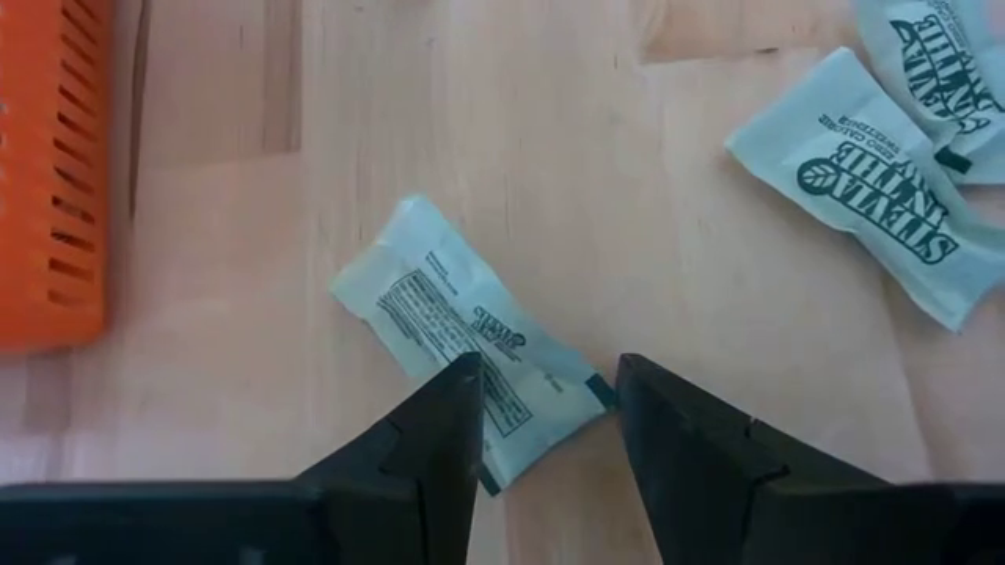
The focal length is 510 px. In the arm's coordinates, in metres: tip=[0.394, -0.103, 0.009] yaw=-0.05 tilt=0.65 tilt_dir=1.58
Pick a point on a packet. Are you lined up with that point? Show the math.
Packet: pixel (468, 333)
Where the gripper would land if it went straight down: (553, 376)
Offset right in the picture: about -0.018 m
Offset up in the picture: about 0.008 m
Picture right, in the arm's axes = (cos(yaw), sin(yaw)) = (cos(-0.05), sin(-0.05)) = (0.999, -0.050)
Picture up, in the arm's axes = (-sin(yaw), cos(yaw)) = (0.050, 0.999)
Move = offset right * picture right + offset up * picture up = -0.018 * (0.999, -0.050) + 0.008 * (0.050, 0.999) = (-0.018, 0.009) m
Goal = tip + move = (0.394, -0.103) + (-0.018, 0.009) = (0.376, -0.094) m
Distance to move = sqrt((-0.018)^2 + 0.009^2) = 0.02012 m
Lined up (within 0.02 m)? 0.02012 >= 0.02, so no
